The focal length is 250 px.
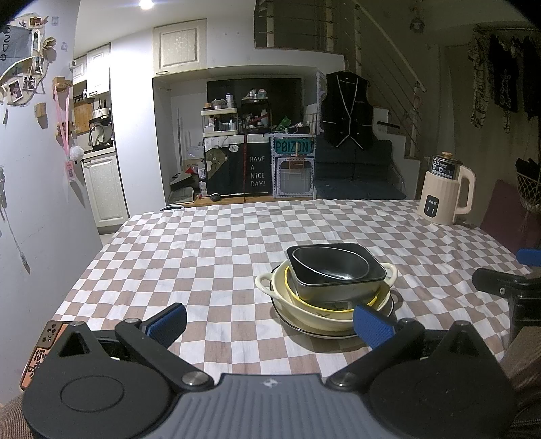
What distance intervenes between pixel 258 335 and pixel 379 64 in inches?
99.05

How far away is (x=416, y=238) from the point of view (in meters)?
0.60

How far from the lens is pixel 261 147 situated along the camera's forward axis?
83.81 inches

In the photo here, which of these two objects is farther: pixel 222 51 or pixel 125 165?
pixel 125 165

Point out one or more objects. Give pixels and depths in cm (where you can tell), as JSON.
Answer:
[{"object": "cream electric kettle", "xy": [446, 192], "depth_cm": 63.5}, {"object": "dark square bowl", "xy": [360, 283], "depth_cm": 32.0}, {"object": "small dark oval bowl", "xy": [330, 267], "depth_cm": 38.5}, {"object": "yellow bowl", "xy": [325, 306], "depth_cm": 32.8}, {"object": "phone", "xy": [42, 351]}, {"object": "cream two-handled bowl", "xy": [271, 282]}]

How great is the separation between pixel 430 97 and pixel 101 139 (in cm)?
371.6

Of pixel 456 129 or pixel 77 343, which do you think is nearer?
pixel 77 343

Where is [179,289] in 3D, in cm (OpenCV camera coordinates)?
(-17.0, 8.0, 44.8)

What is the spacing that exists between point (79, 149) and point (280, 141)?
161.7cm

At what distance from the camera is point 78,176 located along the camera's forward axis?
0.97m

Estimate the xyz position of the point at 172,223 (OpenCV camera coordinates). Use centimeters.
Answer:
(-28.7, -6.7, 70.8)

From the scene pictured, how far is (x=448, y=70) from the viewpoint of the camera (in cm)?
190.7

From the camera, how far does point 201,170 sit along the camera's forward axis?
234.3cm

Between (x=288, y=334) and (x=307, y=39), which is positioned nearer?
(x=288, y=334)

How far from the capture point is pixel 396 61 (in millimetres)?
1710

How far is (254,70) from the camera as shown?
72.80 inches

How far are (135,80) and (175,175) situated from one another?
1.11 m

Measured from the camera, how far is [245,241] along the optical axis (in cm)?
60.6
